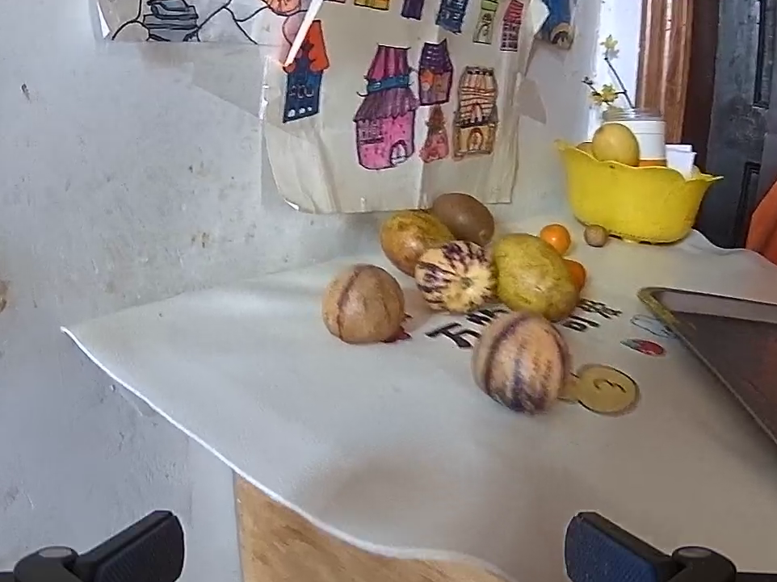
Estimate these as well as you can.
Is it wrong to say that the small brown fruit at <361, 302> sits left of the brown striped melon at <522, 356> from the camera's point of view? No
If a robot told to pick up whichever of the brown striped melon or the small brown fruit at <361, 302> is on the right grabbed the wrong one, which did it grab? The small brown fruit
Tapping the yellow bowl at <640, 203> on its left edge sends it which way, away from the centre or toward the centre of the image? Away from the centre
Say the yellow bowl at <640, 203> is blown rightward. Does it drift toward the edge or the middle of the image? The edge
